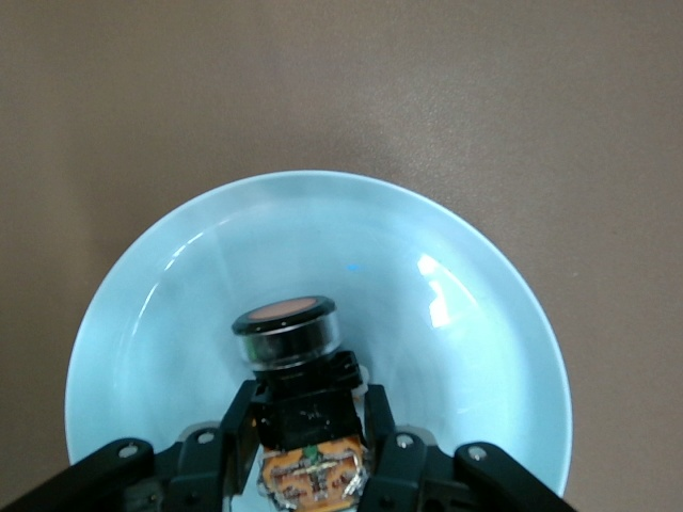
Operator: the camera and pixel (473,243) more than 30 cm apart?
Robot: No
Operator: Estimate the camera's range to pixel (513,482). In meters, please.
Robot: 0.097 m, roughly.
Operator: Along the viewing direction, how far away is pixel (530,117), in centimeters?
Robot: I'd estimate 15.7 cm.
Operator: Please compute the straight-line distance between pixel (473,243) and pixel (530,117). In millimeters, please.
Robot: The distance is about 56 mm.
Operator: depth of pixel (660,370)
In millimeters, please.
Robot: About 161 mm from the camera.
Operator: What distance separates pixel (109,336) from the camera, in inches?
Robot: I'd estimate 6.1 in.
